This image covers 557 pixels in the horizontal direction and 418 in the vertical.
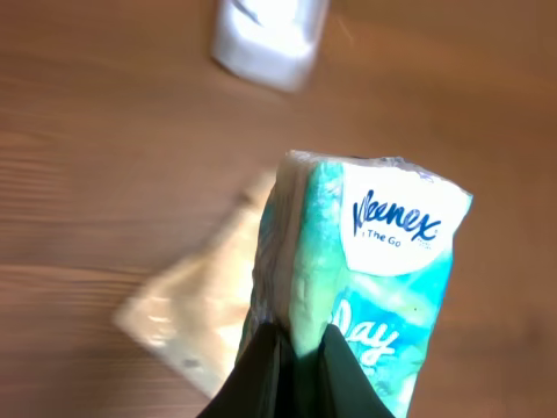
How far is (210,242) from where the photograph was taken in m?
0.40

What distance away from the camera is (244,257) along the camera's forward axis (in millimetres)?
369

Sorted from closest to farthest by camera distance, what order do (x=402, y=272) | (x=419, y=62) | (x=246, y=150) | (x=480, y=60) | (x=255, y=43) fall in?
(x=402, y=272) → (x=255, y=43) → (x=246, y=150) → (x=419, y=62) → (x=480, y=60)

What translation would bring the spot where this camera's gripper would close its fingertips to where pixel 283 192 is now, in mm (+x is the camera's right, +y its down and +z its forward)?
(-2, -39, 9)

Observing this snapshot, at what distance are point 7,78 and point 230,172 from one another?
23.4cm

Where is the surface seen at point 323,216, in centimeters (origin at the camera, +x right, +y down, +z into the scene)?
(1.0, 0.2, 8.7)

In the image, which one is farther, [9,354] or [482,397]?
[482,397]

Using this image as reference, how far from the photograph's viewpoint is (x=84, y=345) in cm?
34.7

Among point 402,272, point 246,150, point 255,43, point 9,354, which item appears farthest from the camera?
point 246,150

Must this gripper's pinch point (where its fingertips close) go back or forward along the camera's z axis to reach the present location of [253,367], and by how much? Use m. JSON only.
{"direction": "back", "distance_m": 0.025}

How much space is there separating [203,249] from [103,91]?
0.647 ft

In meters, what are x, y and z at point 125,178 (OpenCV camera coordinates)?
(-0.155, -0.031, 0.391)

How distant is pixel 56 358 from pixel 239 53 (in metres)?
0.35

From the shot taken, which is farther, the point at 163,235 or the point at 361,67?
the point at 361,67

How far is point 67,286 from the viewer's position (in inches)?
13.92

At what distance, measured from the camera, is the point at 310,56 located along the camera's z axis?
16.56 inches

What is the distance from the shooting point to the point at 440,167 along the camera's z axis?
51.9cm

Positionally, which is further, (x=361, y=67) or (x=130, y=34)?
(x=361, y=67)

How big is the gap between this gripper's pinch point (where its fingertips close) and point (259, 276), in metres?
0.02

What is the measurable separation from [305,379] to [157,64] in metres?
0.43

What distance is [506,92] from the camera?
0.60 m

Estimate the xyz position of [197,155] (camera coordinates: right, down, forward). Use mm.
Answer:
(-88, -59, 419)

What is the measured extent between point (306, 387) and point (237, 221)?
0.34 metres

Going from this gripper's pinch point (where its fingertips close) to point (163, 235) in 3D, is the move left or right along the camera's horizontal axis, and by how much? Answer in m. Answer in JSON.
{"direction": "left", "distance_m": 0.121}

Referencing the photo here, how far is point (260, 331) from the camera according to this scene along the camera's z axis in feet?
0.29

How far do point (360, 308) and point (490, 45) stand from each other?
0.68 m

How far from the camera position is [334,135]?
0.48 meters
